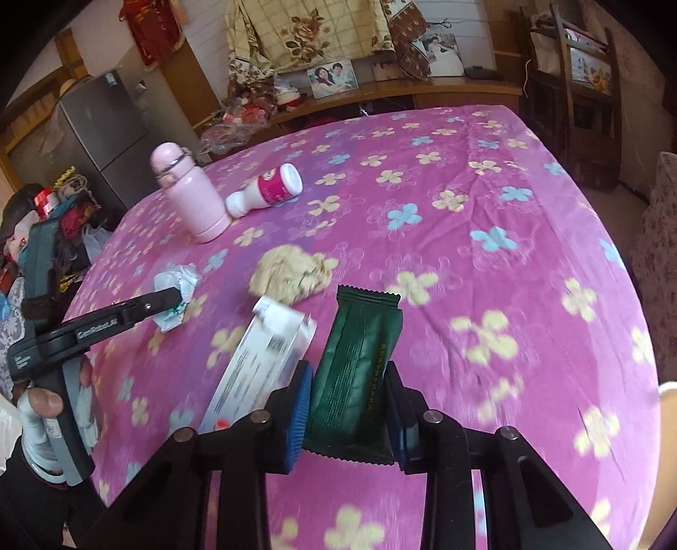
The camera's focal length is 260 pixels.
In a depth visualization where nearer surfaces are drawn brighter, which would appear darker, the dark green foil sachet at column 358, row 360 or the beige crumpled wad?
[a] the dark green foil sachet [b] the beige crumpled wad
b

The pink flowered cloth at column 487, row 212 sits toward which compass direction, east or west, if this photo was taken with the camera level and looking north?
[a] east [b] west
a

